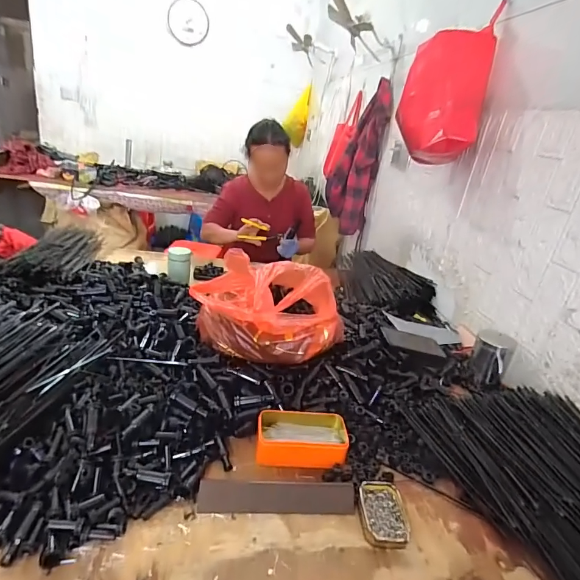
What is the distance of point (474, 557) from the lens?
0.51 meters

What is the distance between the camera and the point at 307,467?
0.59 m

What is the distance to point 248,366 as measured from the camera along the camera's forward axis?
2.353 feet

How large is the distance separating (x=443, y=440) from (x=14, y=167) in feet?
8.07

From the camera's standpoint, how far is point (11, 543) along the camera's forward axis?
0.44 m

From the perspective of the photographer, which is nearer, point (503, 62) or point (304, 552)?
point (304, 552)

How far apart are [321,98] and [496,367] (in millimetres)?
2303

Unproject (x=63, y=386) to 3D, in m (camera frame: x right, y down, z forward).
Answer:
(-0.349, 0.149, 0.594)

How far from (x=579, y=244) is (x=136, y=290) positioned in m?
0.93

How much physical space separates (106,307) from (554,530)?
86.8 cm

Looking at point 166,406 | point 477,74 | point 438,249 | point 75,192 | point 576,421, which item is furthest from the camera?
point 75,192

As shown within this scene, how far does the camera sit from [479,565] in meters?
0.50

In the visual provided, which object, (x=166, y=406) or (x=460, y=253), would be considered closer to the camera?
(x=166, y=406)

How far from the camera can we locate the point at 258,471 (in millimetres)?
583

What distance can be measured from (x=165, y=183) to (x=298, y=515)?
2.18 m

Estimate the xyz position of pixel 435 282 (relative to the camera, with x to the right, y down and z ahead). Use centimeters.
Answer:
(44.2, -2.3, 117.0)

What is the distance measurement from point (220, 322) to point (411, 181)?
3.041 ft

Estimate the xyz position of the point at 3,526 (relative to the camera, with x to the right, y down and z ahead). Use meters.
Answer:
(-0.329, 0.272, 0.444)

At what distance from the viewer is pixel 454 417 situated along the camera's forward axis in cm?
69.0

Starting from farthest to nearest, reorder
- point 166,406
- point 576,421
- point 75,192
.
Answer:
point 75,192
point 576,421
point 166,406

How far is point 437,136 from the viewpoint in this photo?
0.96 meters

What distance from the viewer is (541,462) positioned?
23.89 inches
